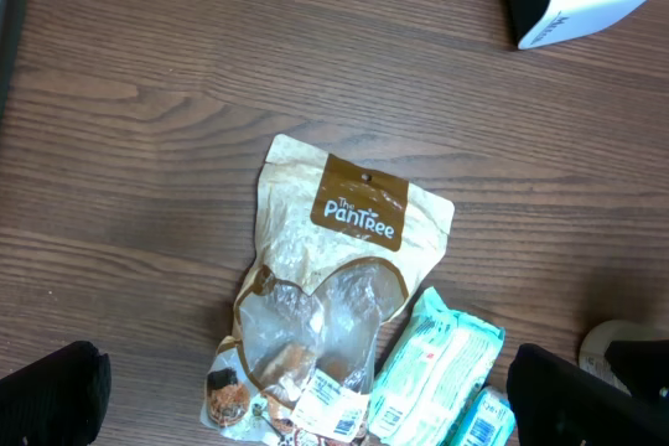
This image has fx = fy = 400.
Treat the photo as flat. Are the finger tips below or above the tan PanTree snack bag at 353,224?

Below

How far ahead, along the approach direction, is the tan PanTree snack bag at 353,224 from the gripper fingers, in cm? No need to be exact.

19 cm

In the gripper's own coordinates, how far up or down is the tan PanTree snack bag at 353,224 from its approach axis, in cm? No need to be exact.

Down: 5 cm

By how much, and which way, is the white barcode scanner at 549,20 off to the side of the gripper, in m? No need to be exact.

Right: 0.18 m

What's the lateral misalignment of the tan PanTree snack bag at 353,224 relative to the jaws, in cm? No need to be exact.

Right: 4 cm

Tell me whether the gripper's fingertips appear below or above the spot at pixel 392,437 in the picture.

Above

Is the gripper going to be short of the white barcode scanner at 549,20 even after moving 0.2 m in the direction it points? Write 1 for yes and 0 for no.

1

